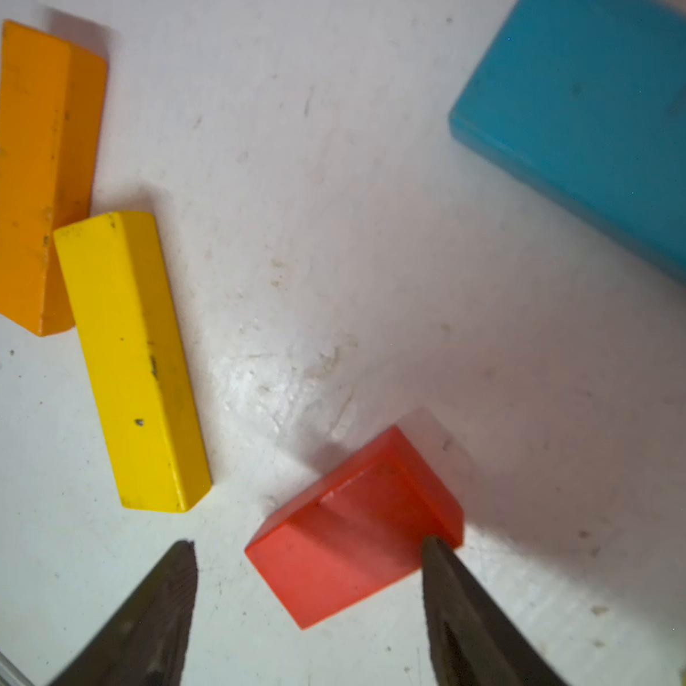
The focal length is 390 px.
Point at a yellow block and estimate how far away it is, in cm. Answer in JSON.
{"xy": [108, 248], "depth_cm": 11.4}
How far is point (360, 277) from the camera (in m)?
0.105
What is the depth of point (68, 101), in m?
0.111
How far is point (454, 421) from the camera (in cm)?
10.3
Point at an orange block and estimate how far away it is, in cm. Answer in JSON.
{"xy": [51, 75], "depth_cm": 11.0}
